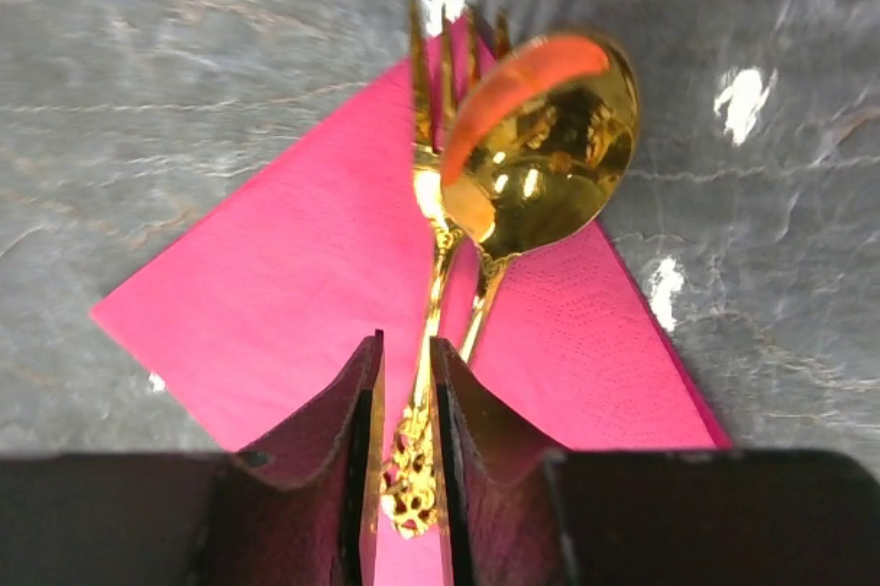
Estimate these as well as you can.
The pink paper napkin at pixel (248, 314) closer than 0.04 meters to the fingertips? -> no
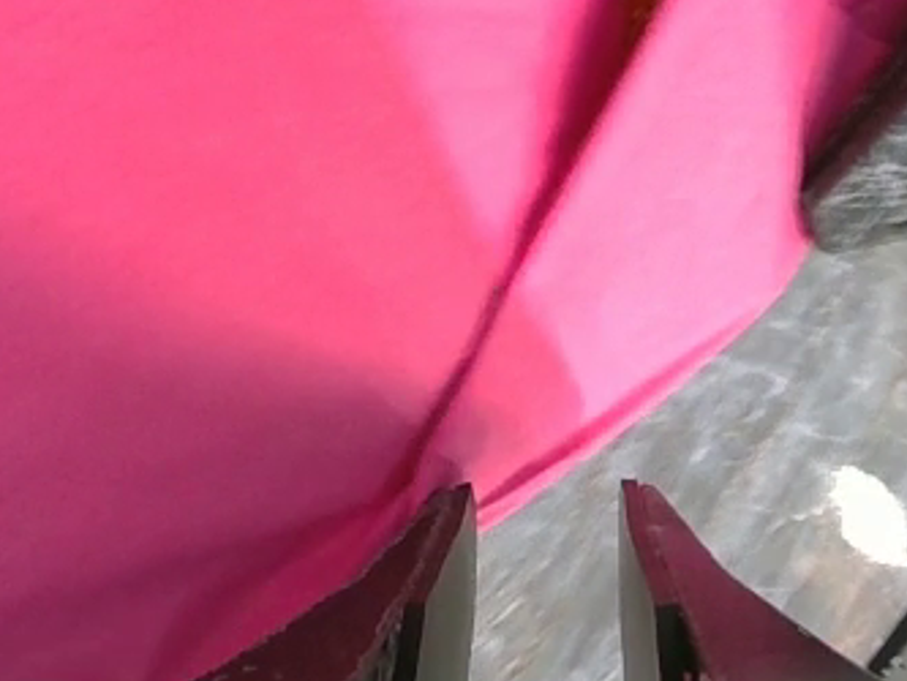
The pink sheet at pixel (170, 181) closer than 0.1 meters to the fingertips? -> yes
